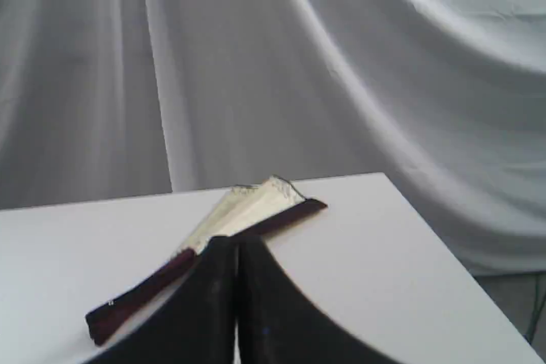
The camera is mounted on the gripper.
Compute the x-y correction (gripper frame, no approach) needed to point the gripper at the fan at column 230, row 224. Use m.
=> The alignment correction needed for the fan at column 230, row 224 in the end effector's frame is 0.001 metres left and 0.198 metres down.
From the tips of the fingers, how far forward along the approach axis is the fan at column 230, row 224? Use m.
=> For the fingertips to be even with the fan at column 230, row 224, the arm must advance 0.401 metres.
